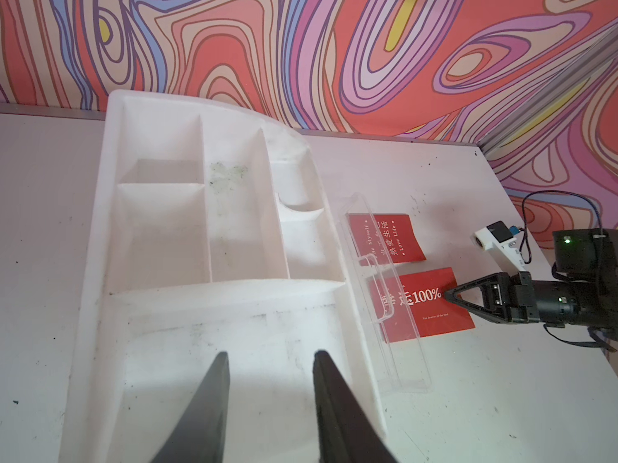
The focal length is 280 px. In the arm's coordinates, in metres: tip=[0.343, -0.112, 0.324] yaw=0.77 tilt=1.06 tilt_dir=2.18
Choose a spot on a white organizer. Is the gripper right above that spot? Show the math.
White organizer: pixel (200, 305)
Spot straight below the gripper: (203, 391)
Offset right in the picture ≈ -0.024 m
Offset up in the picture ≈ 0.043 m
Picture right, in the arm's axes = (cos(yaw), sin(yaw)) = (cos(0.77), sin(0.77)) = (0.718, 0.696)
Picture up, in the arm's axes = (-sin(yaw), cos(yaw)) = (-0.696, 0.718)
Move = offset right × picture right + offset up × picture up = -0.024 × (0.718, 0.696) + 0.043 × (-0.696, 0.718) = (-0.047, 0.014) m
New position = tip + move = (0.343, -0.112) + (-0.047, 0.014) = (0.296, -0.098) m
Distance to move = √((-0.047)² + 0.014²) = 0.049 m
Lined up (within 0.02 m)? 0.049 ≥ 0.02, so no
